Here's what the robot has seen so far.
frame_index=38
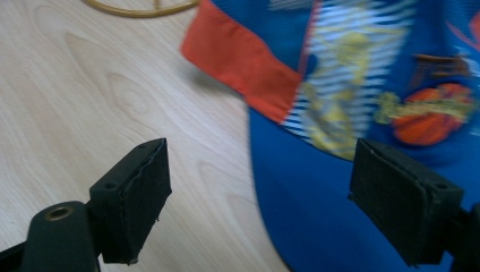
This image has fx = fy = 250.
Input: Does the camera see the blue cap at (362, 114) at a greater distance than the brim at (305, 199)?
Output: No.
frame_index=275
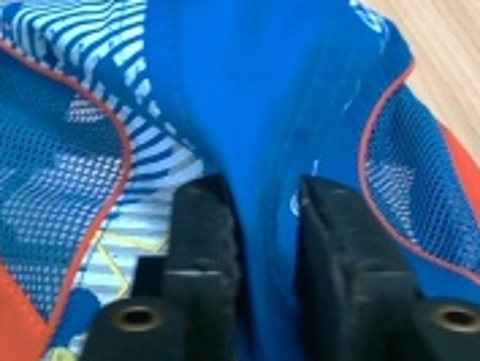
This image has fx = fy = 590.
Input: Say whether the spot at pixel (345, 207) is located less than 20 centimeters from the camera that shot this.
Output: Yes.
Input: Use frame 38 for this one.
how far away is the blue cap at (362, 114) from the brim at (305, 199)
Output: My estimate is 6.1 centimeters.
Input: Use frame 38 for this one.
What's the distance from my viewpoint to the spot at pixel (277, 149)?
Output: Around 15.6 centimeters.
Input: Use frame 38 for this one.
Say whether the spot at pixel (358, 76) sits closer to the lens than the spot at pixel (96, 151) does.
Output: Yes.
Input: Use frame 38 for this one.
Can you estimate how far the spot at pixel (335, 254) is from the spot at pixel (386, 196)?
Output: Estimated: 8.1 centimeters.
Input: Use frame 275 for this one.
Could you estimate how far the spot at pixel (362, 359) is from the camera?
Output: Looks like 7.7 centimeters.
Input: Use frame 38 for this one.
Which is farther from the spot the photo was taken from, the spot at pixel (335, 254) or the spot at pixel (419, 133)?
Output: It would be the spot at pixel (335, 254).
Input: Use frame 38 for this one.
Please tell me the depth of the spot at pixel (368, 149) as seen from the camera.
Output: Around 8.0 centimeters.
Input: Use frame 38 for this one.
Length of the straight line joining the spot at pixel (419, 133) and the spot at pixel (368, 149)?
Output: Approximately 5.0 centimeters.
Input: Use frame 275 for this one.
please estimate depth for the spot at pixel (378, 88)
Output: 15.4 centimeters or so.
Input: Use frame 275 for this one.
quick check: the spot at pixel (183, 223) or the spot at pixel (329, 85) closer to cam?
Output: The spot at pixel (183, 223) is closer to the camera.
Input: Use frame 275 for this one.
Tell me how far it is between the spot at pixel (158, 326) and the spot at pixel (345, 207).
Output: Approximately 3.9 centimeters.
